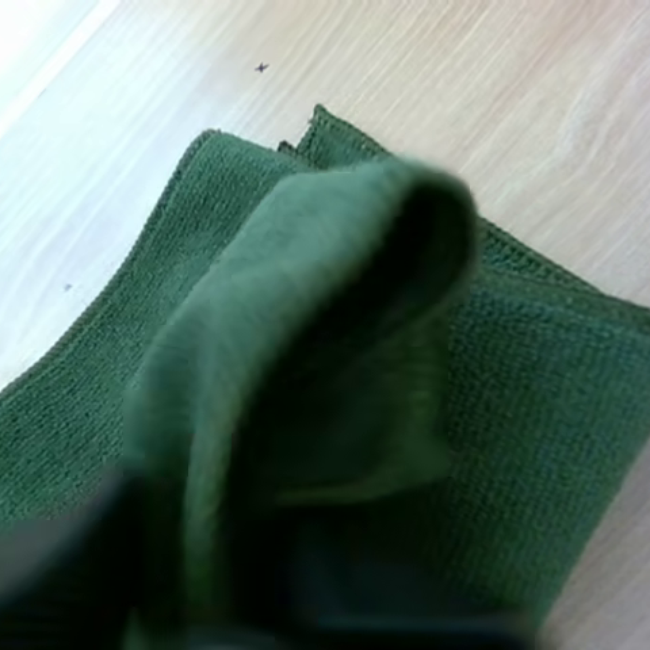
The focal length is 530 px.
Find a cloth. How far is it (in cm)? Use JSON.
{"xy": [444, 406], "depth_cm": 13.3}
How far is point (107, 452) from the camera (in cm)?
17.1
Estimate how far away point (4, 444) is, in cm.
18.0
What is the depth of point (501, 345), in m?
0.13
